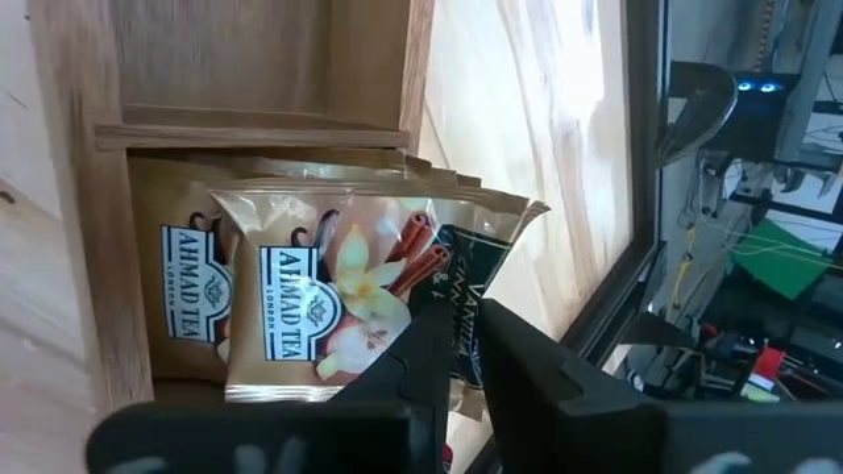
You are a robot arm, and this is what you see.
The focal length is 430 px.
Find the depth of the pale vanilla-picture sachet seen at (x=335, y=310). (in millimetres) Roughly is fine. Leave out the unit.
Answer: 97
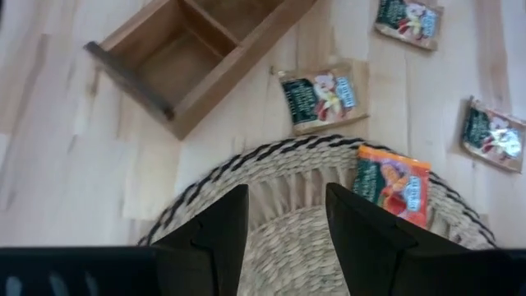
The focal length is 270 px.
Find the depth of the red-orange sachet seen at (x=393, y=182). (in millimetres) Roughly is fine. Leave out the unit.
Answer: 242
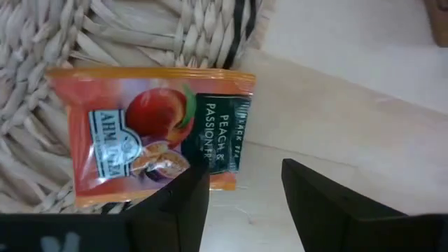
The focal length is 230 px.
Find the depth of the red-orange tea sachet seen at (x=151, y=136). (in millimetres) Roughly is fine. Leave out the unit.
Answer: 91
